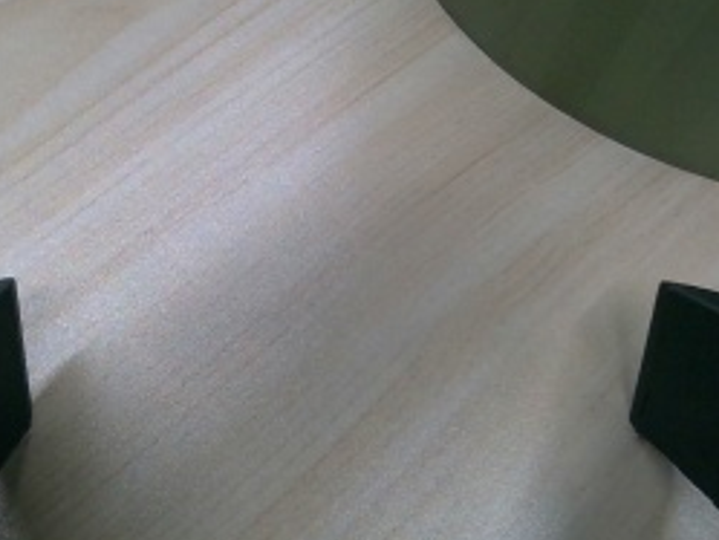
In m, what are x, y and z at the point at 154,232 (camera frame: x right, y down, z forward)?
(-0.037, -0.007, 0.108)

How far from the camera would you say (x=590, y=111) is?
0.415 feet

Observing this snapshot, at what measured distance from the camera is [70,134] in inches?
4.53

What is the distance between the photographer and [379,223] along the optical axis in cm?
11.5

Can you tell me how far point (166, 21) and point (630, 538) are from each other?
0.417 ft

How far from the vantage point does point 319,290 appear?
10.7cm

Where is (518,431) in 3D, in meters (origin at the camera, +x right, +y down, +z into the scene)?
(0.024, 0.025, 0.101)

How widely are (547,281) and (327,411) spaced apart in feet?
0.147

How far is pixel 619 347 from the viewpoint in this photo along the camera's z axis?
11.0cm

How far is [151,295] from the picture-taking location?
103mm

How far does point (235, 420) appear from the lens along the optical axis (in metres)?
0.096

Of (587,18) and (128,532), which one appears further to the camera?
(587,18)

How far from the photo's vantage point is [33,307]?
0.326 feet

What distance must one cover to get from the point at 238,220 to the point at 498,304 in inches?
1.86

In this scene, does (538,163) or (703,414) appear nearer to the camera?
(703,414)

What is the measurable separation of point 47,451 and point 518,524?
2.79 inches

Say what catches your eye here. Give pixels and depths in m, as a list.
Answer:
- bin [703, 44]: 0.104 m

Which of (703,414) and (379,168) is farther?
(379,168)
